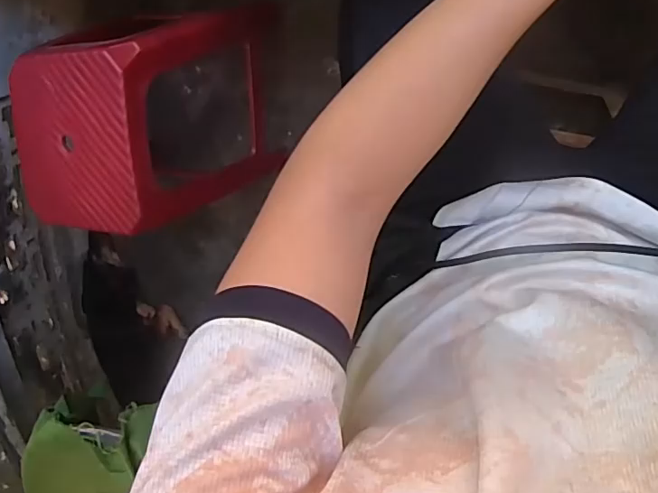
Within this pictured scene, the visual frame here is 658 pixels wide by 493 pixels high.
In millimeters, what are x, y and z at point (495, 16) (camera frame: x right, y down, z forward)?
(95, -137, 299)

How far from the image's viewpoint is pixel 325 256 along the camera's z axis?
1.035ft

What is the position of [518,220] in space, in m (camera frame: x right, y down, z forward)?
(0.153, -0.021, 0.432)

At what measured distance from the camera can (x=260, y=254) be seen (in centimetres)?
32.4

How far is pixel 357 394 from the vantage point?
0.437 metres

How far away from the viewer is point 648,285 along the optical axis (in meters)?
0.362

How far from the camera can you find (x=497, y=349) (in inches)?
13.20

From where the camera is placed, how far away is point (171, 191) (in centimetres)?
85.1

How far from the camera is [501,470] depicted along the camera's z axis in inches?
9.58

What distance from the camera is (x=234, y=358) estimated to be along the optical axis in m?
0.274

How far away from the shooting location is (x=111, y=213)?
81.2 cm

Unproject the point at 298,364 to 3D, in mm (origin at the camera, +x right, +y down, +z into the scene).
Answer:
(-17, 59, 279)
